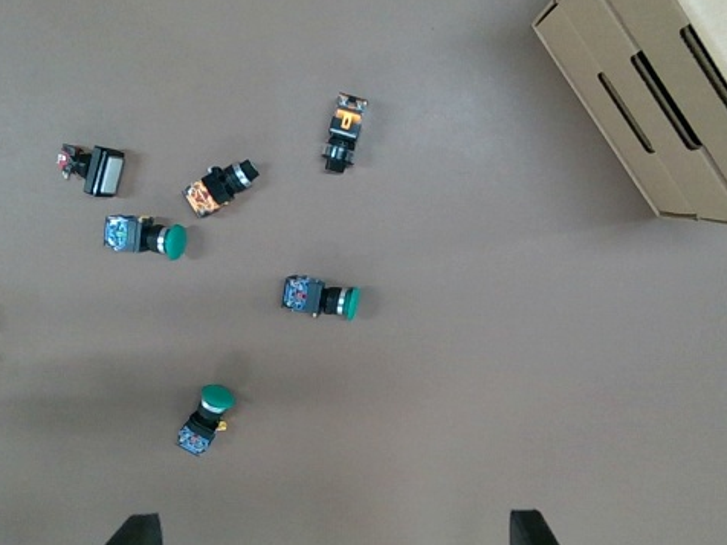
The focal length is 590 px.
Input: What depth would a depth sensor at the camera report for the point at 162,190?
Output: Approx. 64.7 cm.
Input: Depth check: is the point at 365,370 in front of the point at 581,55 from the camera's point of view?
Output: No.
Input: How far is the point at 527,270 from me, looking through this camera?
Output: Approx. 64.4 cm.
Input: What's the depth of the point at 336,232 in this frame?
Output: Approx. 64.6 cm.
